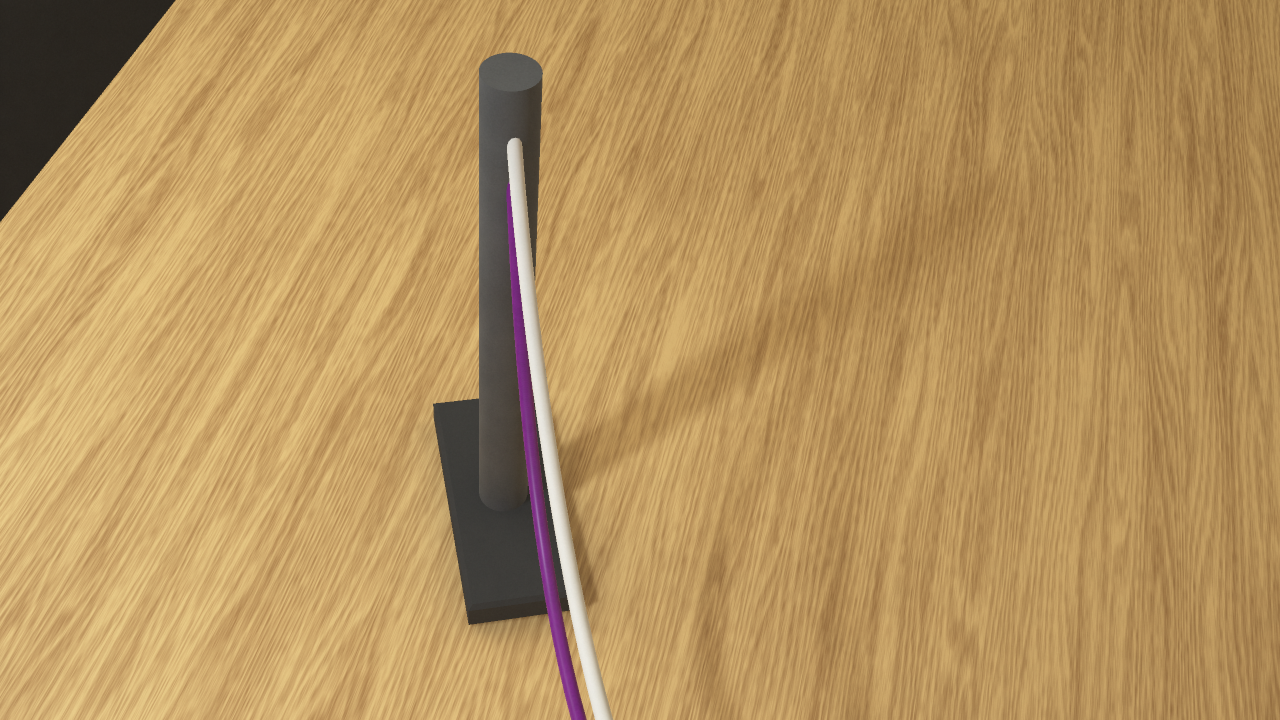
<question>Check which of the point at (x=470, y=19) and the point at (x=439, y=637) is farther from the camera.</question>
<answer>point at (x=470, y=19)</answer>
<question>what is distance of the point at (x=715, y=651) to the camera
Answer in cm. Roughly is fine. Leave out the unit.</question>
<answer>69</answer>
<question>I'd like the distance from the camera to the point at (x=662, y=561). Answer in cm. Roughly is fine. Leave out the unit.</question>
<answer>72</answer>
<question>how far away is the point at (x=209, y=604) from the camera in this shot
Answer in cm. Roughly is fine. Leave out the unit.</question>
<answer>69</answer>
